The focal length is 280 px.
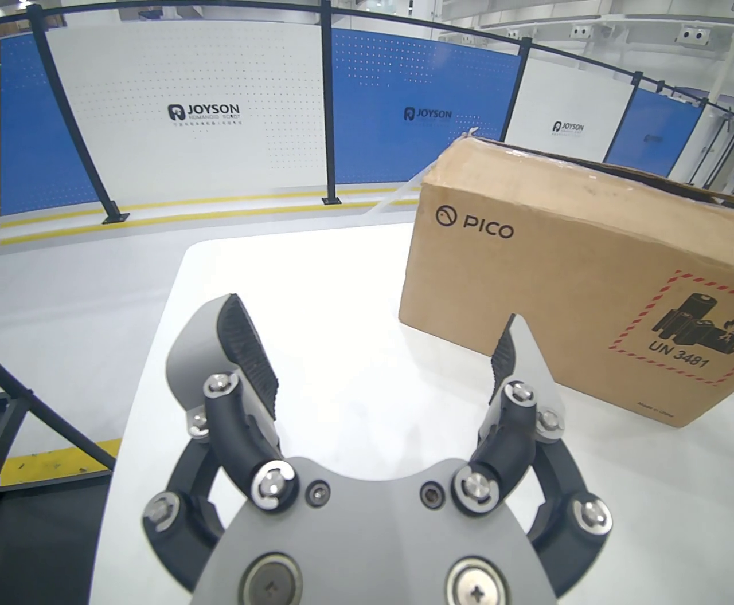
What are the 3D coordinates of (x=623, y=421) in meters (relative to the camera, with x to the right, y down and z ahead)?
(0.230, 0.109, 0.235)

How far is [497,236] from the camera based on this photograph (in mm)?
217

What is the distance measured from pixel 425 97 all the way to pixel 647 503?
2.337 meters

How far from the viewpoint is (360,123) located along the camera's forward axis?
1.905 meters

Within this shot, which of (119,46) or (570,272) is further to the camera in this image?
(119,46)

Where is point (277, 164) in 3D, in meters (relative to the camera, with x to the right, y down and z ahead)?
(-0.679, -1.000, 1.945)

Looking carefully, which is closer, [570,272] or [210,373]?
[210,373]

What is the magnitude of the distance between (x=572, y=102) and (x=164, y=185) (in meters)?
3.204

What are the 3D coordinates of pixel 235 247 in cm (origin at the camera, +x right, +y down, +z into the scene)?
(-21.8, -8.9, 43.4)

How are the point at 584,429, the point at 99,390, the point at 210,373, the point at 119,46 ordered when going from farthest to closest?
the point at 119,46
the point at 99,390
the point at 584,429
the point at 210,373

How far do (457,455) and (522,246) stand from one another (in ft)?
0.567

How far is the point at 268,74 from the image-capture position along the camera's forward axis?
1577mm

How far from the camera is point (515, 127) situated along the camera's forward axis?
2.170m

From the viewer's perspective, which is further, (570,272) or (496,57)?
(496,57)

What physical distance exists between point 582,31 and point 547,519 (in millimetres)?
5814

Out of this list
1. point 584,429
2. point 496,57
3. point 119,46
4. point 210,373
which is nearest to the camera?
point 210,373

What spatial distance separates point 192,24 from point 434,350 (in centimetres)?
210.2

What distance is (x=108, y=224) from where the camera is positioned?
65.81 inches

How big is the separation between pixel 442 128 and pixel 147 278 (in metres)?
2.180

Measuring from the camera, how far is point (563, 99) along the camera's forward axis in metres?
2.089

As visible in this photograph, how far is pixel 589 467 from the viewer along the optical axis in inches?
8.08

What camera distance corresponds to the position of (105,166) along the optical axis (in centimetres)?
158.4

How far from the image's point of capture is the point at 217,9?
1328 mm
